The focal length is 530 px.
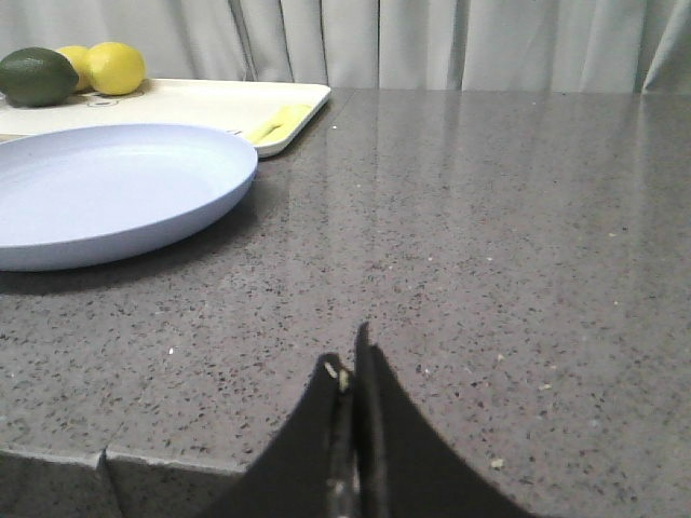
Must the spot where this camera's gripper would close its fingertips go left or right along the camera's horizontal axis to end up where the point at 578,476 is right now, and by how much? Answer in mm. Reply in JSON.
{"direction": "right", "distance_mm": 77}

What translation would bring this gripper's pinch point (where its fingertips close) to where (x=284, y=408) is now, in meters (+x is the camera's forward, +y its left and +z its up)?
(0.095, 0.026, -0.032)

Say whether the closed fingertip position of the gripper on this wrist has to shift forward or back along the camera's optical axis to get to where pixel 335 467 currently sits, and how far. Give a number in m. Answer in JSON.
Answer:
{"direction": "back", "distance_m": 0.043}

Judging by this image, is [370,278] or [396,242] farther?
[396,242]

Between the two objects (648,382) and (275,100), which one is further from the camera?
(275,100)

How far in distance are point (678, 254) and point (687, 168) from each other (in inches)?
6.57

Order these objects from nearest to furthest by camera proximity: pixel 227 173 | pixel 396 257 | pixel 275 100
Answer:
pixel 396 257 < pixel 227 173 < pixel 275 100

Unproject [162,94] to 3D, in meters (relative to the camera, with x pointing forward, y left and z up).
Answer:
(0.692, 0.233, 0.197)

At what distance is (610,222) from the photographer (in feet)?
1.164

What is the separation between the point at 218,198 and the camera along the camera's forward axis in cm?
31.6

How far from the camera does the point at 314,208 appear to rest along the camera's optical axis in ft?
1.246

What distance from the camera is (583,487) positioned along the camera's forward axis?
7.03 inches

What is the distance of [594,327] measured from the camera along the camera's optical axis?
0.834 feet

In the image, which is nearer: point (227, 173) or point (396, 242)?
point (396, 242)

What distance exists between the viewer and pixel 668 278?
0.291 m

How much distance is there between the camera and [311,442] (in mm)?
78

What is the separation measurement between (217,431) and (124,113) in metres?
0.504

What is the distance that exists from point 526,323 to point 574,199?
0.170 m

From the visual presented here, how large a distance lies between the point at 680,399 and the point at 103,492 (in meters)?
0.223

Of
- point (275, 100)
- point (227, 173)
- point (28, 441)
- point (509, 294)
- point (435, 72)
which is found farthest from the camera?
point (435, 72)

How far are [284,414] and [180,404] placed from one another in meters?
0.042

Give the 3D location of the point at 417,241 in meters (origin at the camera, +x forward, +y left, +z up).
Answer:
(0.334, -0.047, 0.003)

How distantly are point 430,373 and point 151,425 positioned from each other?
0.113 metres

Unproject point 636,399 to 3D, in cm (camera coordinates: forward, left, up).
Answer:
(21.3, -11.7, -6.1)

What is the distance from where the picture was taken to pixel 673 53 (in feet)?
2.163

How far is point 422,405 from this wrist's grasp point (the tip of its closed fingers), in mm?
104

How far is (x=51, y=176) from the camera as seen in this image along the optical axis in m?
0.421
